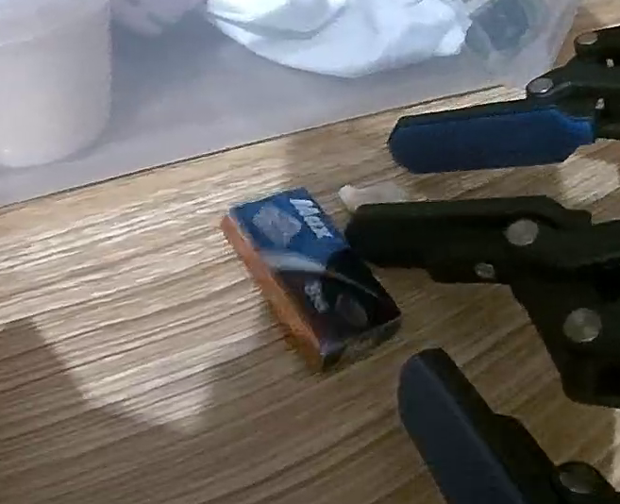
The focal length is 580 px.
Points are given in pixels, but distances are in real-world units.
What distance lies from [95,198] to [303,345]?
0.240ft

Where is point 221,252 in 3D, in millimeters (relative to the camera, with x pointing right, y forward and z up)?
(-24, 155, 0)

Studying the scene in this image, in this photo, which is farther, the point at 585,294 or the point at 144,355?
the point at 144,355

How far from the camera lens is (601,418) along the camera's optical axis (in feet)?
0.478

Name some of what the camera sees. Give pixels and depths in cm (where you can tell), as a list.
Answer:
- packet (311, 277): 14.6 cm
- shell (359, 194)

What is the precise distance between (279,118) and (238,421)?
0.094 m

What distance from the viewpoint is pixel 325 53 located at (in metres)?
0.162

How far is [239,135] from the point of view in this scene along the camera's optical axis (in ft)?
0.570

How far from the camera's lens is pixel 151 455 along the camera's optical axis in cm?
12.0

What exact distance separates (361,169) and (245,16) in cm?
6.6

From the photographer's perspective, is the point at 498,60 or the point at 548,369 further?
the point at 498,60

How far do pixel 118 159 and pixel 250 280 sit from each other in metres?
0.051

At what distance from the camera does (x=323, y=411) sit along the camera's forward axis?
13.4cm

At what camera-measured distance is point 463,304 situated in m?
0.159

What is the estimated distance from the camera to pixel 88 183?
0.519 feet

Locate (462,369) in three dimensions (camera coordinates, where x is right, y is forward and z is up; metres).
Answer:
(0.041, 0.147, -0.031)

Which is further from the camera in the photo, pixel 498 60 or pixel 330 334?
pixel 498 60

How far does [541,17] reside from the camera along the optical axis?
19.7 centimetres
